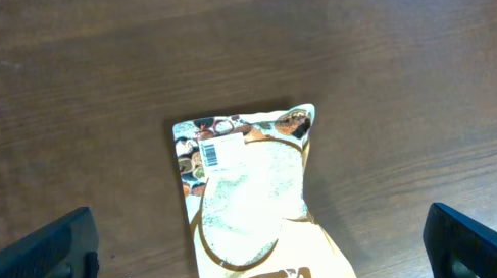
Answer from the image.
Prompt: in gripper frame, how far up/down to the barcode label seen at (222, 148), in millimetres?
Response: 126 millimetres down.

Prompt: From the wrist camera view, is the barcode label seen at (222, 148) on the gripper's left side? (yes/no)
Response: Yes.

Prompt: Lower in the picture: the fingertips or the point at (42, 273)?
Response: The point at (42, 273).

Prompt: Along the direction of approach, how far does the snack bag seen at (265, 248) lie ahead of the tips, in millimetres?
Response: 171 millimetres.

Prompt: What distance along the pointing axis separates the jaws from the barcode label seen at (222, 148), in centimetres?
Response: 23.1 centimetres.

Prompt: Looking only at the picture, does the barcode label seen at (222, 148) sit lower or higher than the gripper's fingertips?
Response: Higher.

